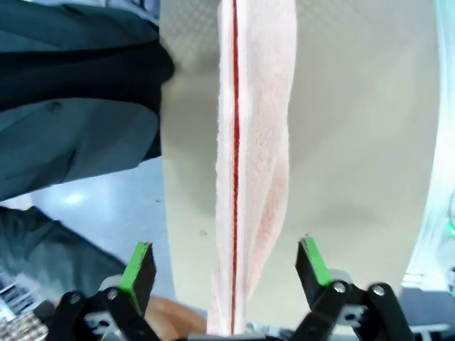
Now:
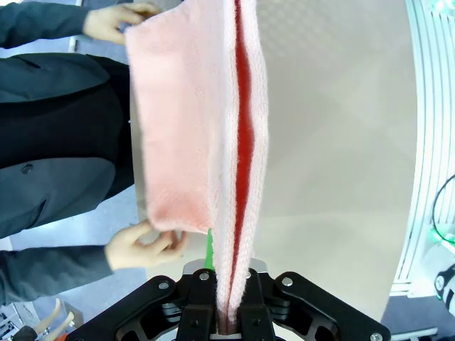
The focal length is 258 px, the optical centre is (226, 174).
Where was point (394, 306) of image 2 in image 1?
[407, 297]
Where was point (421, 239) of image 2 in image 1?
[436, 232]
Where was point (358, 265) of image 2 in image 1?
[373, 252]
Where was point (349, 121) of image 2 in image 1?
[371, 110]
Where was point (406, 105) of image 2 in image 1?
[427, 98]
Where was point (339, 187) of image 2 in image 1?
[358, 174]
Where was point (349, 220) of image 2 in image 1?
[366, 207]
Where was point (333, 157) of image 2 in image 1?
[354, 145]
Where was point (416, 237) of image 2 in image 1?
[431, 229]
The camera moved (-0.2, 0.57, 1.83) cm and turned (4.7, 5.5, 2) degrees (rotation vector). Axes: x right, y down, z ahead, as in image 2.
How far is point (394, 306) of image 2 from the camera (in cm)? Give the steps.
Same point in image 1: (407, 297)
Lens distortion: too large to triangulate
Depth ≈ 136.3 cm
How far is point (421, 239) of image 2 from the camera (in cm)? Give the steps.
Same point in image 1: (436, 232)
Lens distortion: too large to triangulate
Depth ≈ 55.6 cm
